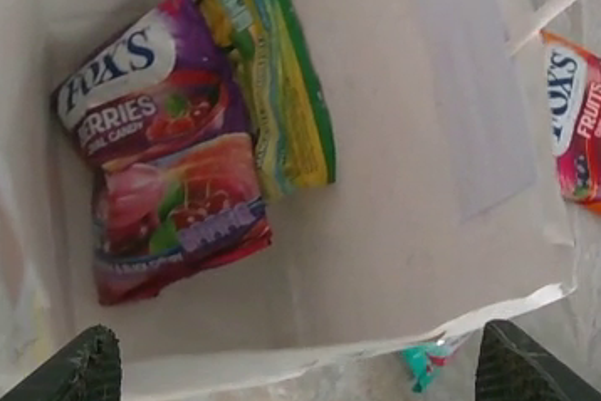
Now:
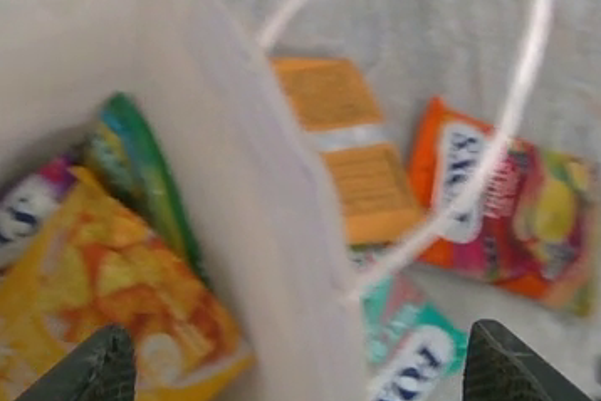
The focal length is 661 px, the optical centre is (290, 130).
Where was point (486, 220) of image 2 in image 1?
[578, 138]
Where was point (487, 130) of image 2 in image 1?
[585, 54]
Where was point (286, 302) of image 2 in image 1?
[431, 91]
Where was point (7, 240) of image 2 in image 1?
[122, 73]
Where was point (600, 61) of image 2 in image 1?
out of view
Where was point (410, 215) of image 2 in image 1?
hidden
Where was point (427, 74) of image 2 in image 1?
out of view
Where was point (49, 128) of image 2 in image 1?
out of view
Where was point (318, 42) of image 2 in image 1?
out of view
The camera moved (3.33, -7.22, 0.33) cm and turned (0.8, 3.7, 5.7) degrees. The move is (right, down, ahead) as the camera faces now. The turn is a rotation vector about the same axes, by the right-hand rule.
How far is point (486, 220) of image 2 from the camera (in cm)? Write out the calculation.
Match in image 1: (578, 138)
Lens distortion: small
Without the rotation = (578, 138) rotated by (-0.8, -3.7, -5.7) degrees = (528, 121)
Shift in y = 121 - 220 = -99 px
Pixels from centre = 121 - 130 = -9 px
Depth = (focal length · move down - pixels from centre · move ahead) / shift = (661 · (-7.22) - (-9) · 0.33) / (-99) = (-4772.42 - (-2.97)) / (-99) = -4769.45 / (-99) = 48.2 cm
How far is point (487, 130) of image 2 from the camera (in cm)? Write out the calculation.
Match in image 1: (585, 54)
Lens distortion: small
Without the rotation = (585, 54) rotated by (-0.8, -3.7, -5.7) degrees = (527, 39)
Shift in y = 39 - 130 = -91 px
Pixels from centre = 39 - 130 = -91 px
Depth = (focal length · move down - pixels from centre · move ahead) / shift = (661 · (-7.22) - (-91) · 0.33) / (-91) = (-4772.42 - (-30.03)) / (-91) = -4742.39 / (-91) = 52.1 cm
